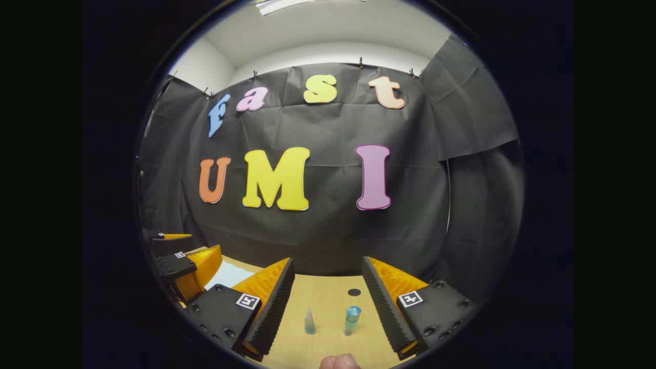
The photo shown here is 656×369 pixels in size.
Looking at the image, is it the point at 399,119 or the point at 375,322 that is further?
the point at 399,119

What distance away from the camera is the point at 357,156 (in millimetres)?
759

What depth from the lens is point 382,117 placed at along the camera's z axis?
0.750 meters

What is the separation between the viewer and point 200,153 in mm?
915

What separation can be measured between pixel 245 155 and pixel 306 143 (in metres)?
0.367

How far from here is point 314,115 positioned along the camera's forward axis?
2.589 ft

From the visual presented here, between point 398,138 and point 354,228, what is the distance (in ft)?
1.825

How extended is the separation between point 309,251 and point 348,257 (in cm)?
19.7

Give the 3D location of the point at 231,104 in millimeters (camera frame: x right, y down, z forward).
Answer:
(-667, -771, 874)

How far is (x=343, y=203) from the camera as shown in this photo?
2.514 feet

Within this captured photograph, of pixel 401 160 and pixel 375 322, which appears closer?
pixel 375 322

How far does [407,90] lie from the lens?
0.736 meters

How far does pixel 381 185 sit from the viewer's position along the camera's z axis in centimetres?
74.1

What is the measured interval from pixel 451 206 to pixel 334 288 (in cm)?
78.9

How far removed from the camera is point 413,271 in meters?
0.759

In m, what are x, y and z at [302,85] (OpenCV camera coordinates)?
(-0.136, -0.786, 0.793)

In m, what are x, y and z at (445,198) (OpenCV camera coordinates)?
(0.647, -0.011, 0.742)

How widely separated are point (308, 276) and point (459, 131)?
3.933 feet

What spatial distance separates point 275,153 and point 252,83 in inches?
28.84

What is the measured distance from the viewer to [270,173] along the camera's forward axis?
80.4cm
